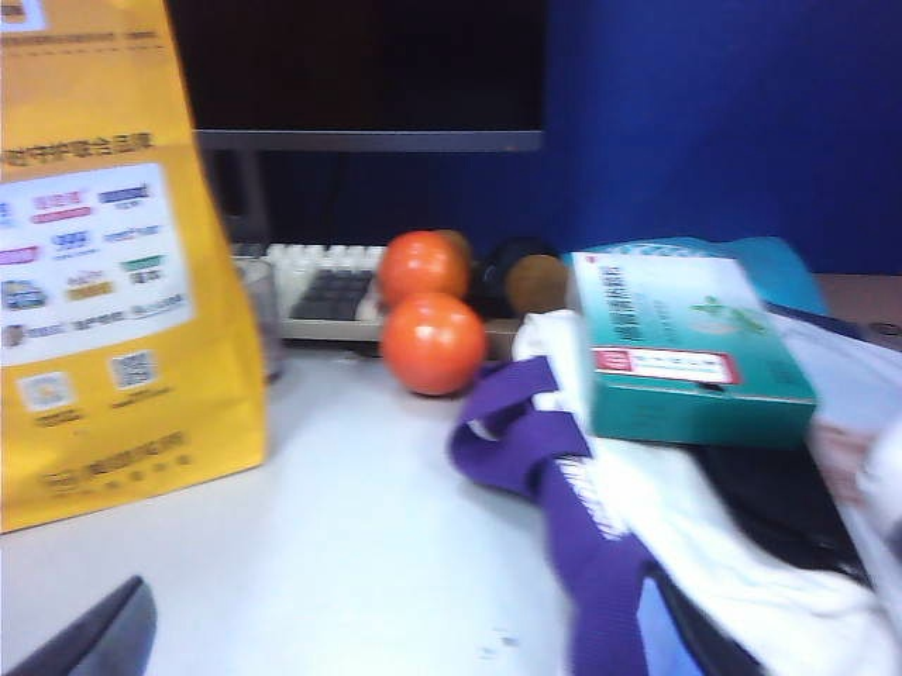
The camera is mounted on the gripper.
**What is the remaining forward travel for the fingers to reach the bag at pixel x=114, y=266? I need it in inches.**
8.8 in

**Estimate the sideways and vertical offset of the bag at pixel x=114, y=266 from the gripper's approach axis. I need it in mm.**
left by 165 mm; down by 55 mm

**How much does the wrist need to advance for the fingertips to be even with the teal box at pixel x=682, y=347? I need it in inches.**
9.0 in

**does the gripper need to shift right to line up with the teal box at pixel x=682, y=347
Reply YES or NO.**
YES

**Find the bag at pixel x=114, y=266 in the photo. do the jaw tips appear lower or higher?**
lower

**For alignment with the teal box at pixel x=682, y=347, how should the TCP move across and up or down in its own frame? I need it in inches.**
right by 4.9 in; down by 4.0 in

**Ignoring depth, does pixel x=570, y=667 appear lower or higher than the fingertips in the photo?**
lower

